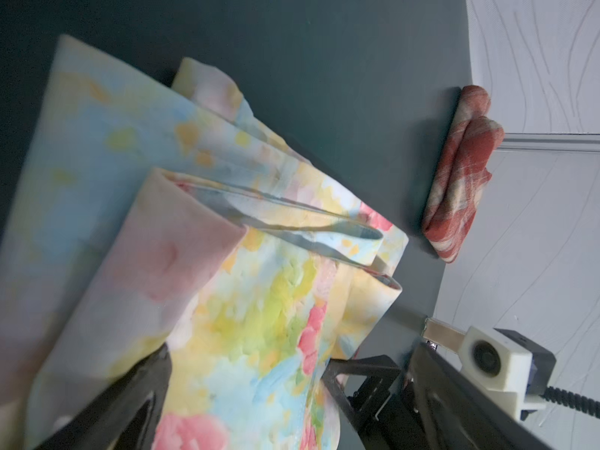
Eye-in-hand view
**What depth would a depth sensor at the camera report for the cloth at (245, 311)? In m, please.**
0.110 metres

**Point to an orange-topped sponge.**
I don't see an orange-topped sponge.

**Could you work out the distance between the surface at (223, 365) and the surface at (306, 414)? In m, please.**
0.098 metres

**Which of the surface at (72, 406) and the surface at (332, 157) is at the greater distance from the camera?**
the surface at (332, 157)

